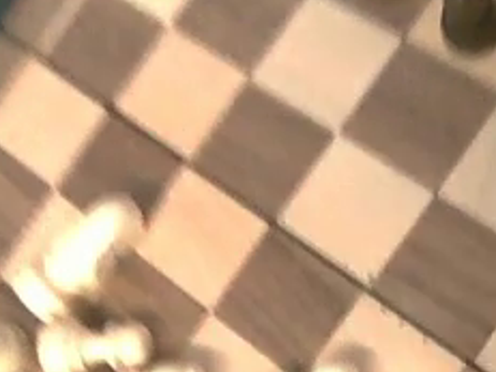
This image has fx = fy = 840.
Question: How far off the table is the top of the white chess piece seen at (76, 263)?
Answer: 39mm

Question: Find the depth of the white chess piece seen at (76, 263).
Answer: 219mm

